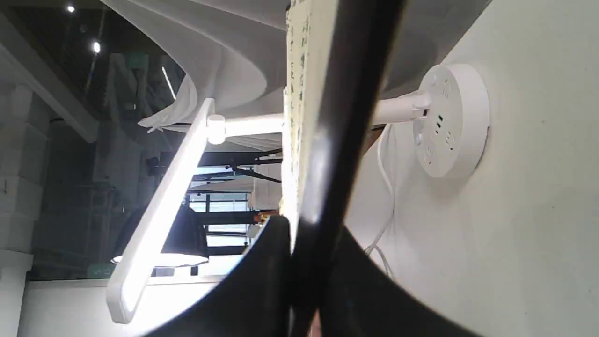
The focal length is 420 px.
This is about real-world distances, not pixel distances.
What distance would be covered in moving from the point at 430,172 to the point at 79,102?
4595 millimetres

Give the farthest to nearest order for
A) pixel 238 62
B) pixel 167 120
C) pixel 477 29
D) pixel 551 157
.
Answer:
pixel 167 120 > pixel 238 62 > pixel 477 29 > pixel 551 157

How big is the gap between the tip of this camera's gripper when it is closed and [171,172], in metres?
0.294

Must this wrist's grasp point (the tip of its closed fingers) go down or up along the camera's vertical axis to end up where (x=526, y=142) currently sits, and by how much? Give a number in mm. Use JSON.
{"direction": "up", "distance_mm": 32}

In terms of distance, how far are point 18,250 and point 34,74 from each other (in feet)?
4.932

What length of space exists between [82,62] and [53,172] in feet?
3.902

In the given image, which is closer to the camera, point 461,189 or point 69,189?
point 461,189

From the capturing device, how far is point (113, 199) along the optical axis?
15.364ft

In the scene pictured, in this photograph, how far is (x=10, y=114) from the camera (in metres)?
3.797

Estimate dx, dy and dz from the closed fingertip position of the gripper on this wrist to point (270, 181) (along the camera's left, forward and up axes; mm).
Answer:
(217, 2645, -204)

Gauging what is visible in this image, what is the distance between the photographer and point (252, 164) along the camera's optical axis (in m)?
2.627

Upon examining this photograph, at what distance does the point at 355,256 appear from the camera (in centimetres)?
9.1

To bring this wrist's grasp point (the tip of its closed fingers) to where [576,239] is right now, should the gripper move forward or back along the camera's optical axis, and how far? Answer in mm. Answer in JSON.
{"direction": "forward", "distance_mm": 230}

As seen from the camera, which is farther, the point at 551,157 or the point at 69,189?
the point at 69,189

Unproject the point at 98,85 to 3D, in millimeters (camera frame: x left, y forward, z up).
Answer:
(2305, 4823, 672)

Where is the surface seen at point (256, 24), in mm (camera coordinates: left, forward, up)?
(204, 1825, 517)

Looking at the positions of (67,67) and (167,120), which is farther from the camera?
(67,67)

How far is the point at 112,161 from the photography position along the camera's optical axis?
4.798m

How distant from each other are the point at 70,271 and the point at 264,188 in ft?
7.813

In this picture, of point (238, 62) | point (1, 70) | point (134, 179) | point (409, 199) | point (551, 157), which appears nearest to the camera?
point (551, 157)

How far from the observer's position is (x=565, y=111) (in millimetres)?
365

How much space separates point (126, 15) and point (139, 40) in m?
3.703

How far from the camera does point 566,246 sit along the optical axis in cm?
36.2

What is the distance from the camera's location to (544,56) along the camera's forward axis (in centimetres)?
38.9

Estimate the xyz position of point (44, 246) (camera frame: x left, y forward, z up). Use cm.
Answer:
(231.7, 383.8, -90.1)

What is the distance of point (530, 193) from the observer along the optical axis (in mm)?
408

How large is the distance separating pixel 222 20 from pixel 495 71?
1.486 meters
